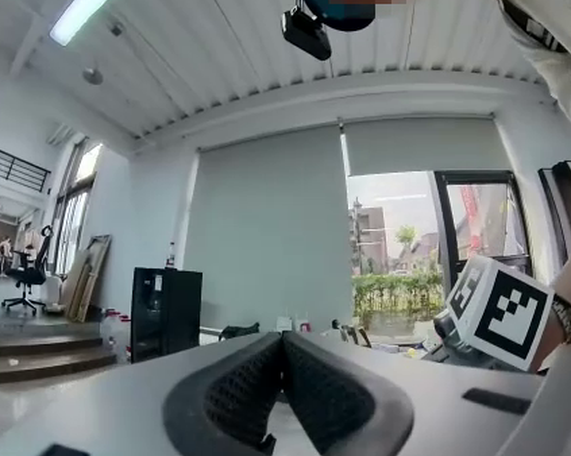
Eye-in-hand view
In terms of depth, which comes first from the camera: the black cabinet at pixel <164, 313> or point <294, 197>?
black cabinet at pixel <164, 313>
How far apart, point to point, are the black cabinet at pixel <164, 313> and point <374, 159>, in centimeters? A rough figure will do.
217
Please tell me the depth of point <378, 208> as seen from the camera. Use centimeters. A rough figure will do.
177
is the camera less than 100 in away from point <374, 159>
Yep.
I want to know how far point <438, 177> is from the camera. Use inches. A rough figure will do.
65
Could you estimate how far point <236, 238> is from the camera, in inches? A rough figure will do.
78
